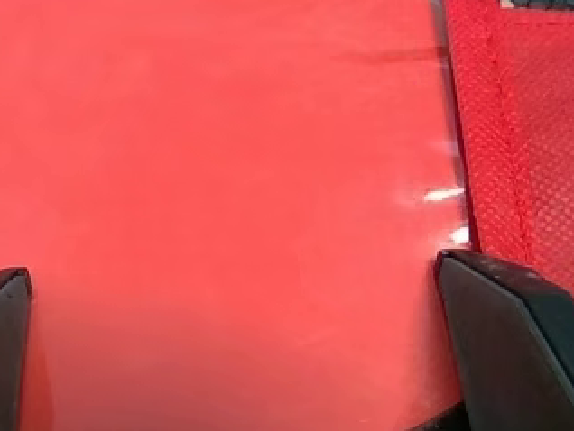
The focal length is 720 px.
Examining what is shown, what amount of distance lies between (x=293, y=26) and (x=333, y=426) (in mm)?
88

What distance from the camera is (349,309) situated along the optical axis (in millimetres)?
120

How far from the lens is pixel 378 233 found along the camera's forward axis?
12.8cm

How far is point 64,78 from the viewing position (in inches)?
5.90

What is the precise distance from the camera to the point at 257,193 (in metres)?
0.133

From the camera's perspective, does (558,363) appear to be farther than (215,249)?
No

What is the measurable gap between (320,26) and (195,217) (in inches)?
2.15

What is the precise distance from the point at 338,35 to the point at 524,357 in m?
0.086

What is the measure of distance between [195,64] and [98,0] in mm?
33

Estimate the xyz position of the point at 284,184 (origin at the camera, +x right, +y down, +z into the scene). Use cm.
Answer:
(-0.1, -0.6, 13.4)

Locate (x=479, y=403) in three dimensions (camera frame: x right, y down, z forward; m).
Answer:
(0.027, 0.027, 0.105)

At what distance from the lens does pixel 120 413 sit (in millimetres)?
110

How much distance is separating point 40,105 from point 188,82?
3.1 cm

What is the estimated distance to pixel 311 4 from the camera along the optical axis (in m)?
0.162

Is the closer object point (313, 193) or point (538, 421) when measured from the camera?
point (538, 421)

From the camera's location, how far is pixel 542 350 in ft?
0.299

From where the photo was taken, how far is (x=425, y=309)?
121 mm

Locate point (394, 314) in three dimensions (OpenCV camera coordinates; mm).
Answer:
(17, 16, 120)

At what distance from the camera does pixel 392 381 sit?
0.374 feet

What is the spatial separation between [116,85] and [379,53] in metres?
0.055
